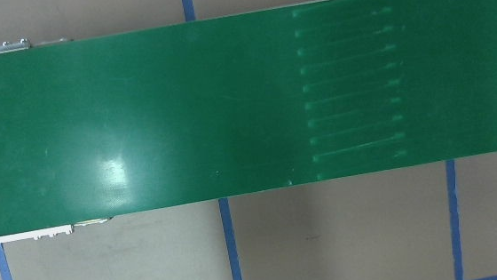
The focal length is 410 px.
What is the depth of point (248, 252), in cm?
44.1
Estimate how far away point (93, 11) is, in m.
0.40
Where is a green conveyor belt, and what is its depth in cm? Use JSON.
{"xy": [308, 92], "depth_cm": 34.8}
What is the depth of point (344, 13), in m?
0.34
